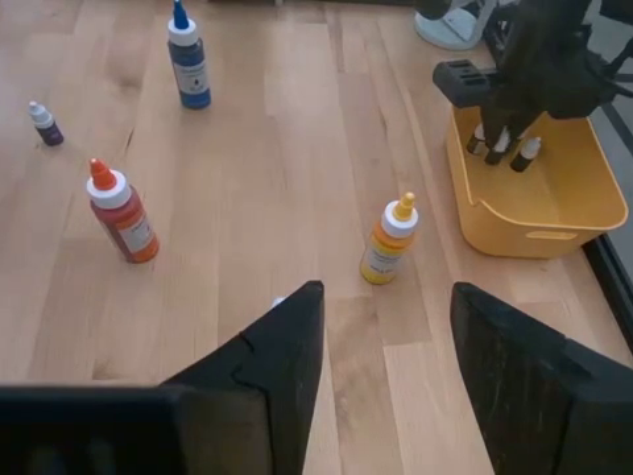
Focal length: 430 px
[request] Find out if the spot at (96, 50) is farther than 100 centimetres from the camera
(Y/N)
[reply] N
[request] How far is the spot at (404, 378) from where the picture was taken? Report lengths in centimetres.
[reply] 36 centimetres
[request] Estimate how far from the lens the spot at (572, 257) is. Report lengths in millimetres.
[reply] 437 millimetres
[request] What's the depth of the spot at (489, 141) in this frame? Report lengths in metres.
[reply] 0.46 metres
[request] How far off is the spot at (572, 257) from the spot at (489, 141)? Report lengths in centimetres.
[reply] 15 centimetres
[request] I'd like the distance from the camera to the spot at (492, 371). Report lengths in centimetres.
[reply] 8 centimetres
